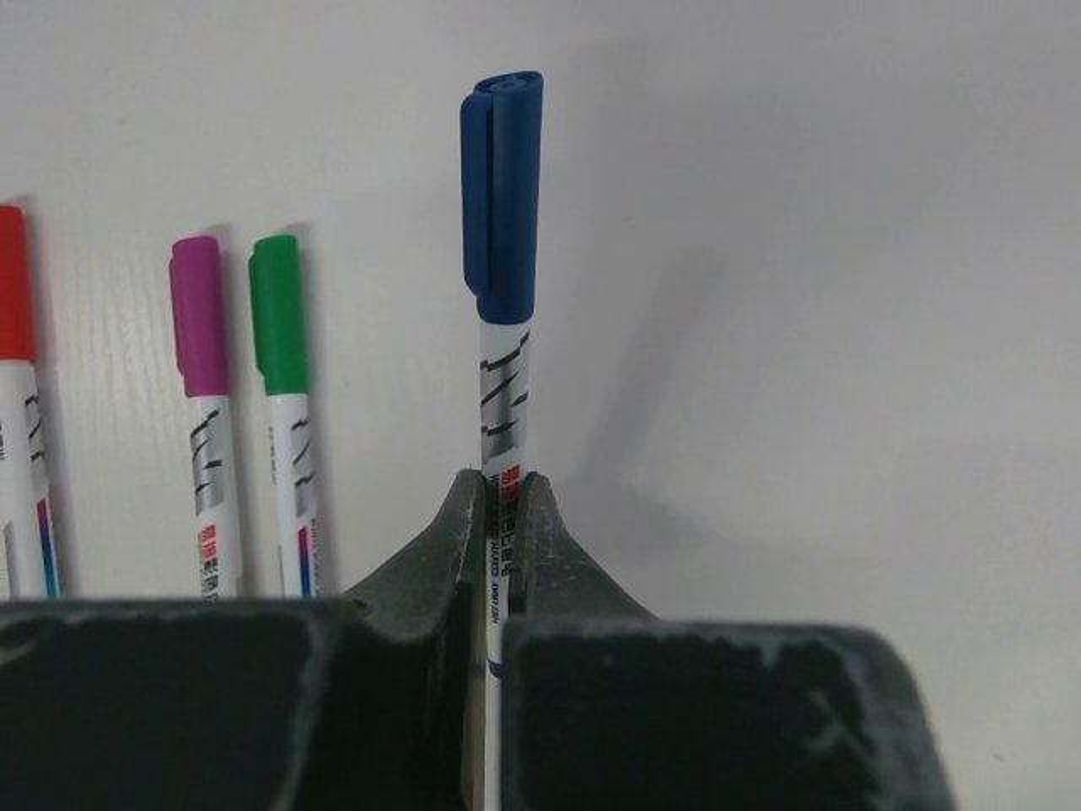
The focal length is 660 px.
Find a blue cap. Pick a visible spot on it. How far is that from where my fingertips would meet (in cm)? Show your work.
Where the fingertips would meet: pixel (544, 493), depth ≈ 14.9 cm
Blue cap: pixel (500, 114), depth ≈ 10.9 cm
Forward = object depth − fingertip depth = 10.9 − 14.9 = -4.0 cm
Right of the fingertips ≈ -0.7 cm
Down from the fingertips ≈ -6.8 cm
Distance = √(forward² + right² + down²) = √((-4.0)² + (-0.7)² + (-6.8)²) = 7.9 cm
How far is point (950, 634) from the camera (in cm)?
18.6
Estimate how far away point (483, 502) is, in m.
0.137
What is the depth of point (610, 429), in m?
0.185
